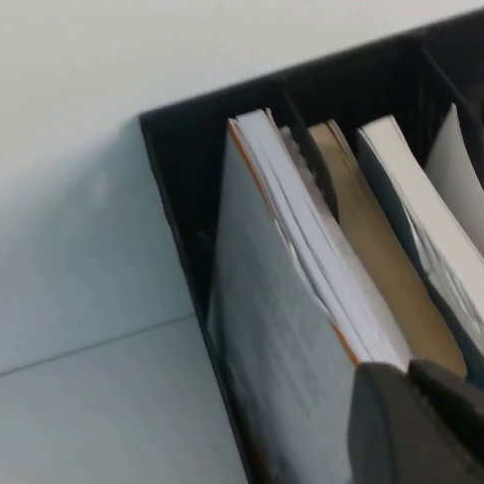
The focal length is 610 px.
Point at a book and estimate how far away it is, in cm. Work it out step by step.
Location: (364, 224)
Endpoints: (363, 264), (399, 244)
Size in pixels = √((399 − 363)² + (264 − 244)²) = 41 px
True size ≈ 2.2 cm
Distance = focal length × true size / size in pixels = 610 × 2.2 / 41 = 32.7 cm
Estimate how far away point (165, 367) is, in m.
0.59
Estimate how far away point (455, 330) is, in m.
0.29
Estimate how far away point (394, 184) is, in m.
0.30
